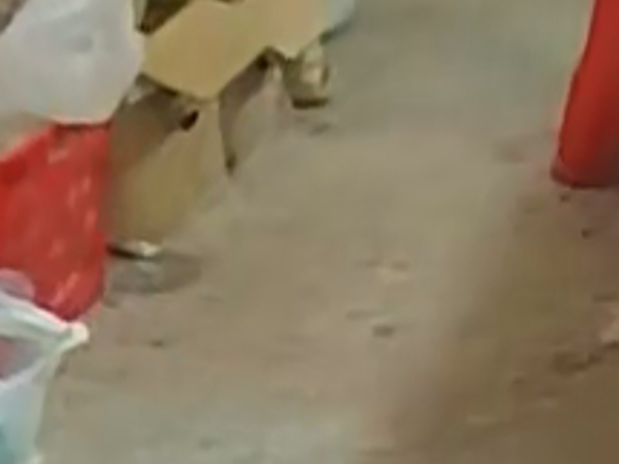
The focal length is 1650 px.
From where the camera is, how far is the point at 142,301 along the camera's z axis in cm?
234.7

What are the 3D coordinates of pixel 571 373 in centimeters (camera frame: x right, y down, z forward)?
(30.4, 16.5, 195.1)

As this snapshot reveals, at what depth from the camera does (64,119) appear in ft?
7.317

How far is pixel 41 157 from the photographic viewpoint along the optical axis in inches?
81.55

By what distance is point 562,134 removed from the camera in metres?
2.266

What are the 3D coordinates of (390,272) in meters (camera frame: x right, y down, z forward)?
(0.107, 0.054, 2.227)

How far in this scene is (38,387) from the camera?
1823 millimetres

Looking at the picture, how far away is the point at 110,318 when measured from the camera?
2292 millimetres

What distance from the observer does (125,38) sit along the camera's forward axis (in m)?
2.325

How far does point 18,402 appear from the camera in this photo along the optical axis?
1705 millimetres

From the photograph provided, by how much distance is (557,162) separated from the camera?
2.351 metres
